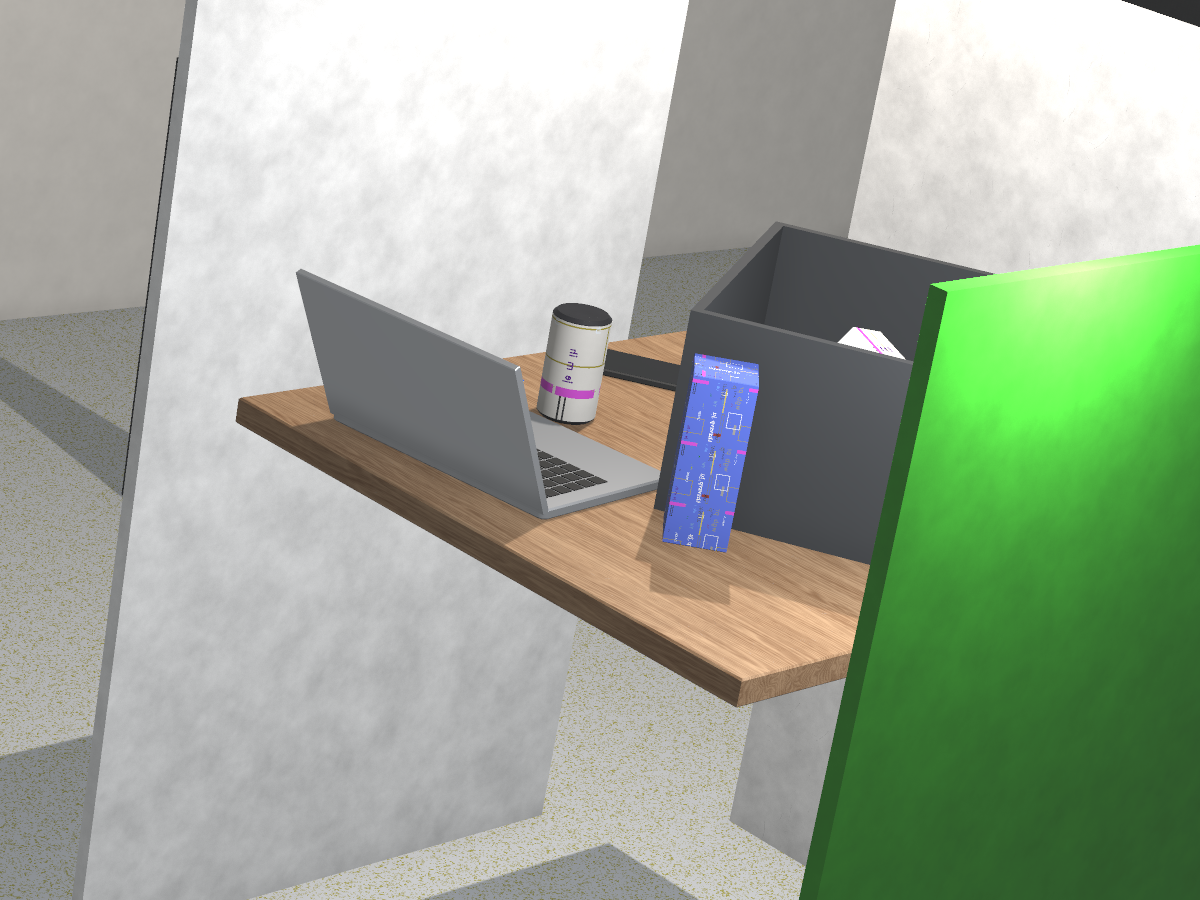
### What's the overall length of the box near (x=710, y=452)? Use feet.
About 0.6 ft.

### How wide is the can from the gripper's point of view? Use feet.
About 0.2 ft.

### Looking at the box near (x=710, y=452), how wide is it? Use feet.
About 0.2 ft.

